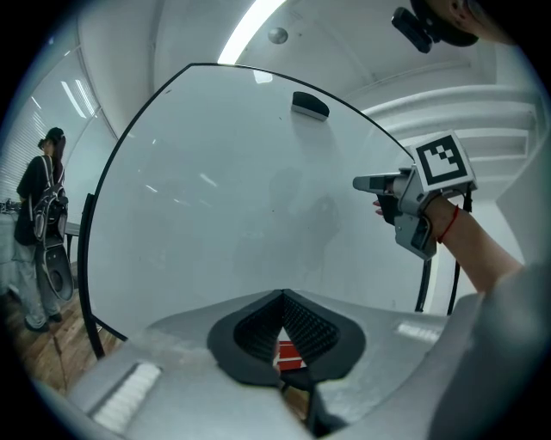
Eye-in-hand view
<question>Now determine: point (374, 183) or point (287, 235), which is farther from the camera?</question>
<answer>point (287, 235)</answer>
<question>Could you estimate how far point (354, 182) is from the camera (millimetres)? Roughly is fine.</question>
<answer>about 219 millimeters</answer>
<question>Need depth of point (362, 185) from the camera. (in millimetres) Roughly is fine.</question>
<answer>about 202 millimeters</answer>
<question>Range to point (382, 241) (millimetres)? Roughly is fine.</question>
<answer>about 323 millimeters</answer>
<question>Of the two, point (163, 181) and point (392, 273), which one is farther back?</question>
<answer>point (392, 273)</answer>
